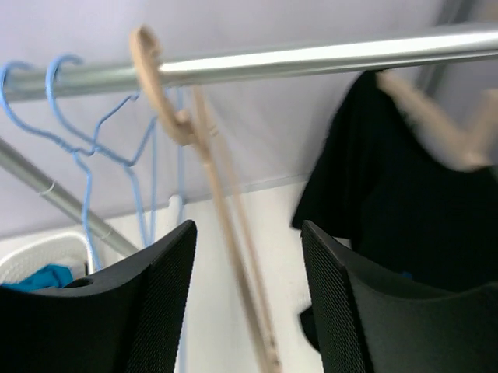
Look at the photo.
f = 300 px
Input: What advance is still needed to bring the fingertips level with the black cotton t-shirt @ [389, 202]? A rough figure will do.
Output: Around 14 centimeters forward.
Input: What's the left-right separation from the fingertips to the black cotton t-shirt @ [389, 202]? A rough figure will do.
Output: 18 centimeters right to line up with the black cotton t-shirt @ [389, 202].
